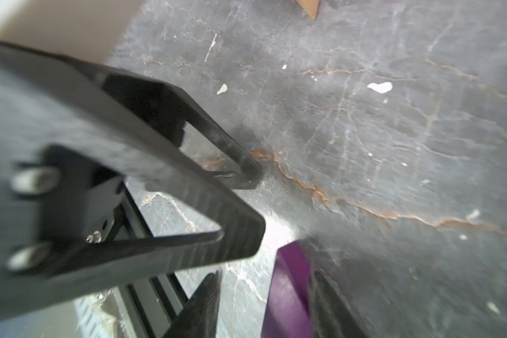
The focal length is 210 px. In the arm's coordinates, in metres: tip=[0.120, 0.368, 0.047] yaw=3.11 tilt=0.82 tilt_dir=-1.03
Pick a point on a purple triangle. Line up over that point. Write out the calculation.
Purple triangle: at (289, 300)
Where the gripper would land: (273, 277)
Gap right in the picture ≈ 0.008 m
Gap up in the picture ≈ -0.008 m
Picture right, in the arm's axes = (cos(yaw), sin(yaw)) = (cos(3.11), sin(3.11)) = (-1.000, 0.032)
Picture up, in the arm's axes = (-sin(yaw), cos(yaw)) = (-0.032, -1.000)
Move = gap right × picture right + gap up × picture up = 0.008 × (-1.000, 0.032) + (-0.008) × (-0.032, -1.000) = (-0.008, 0.008) m
Goal = tip + move = (0.120, 0.368) + (-0.008, 0.008) = (0.112, 0.376) m
Distance to move = √((-0.008)² + 0.008²) = 0.011 m
Already lined up (within 0.02 m)? 0.011 < 0.02, so yes
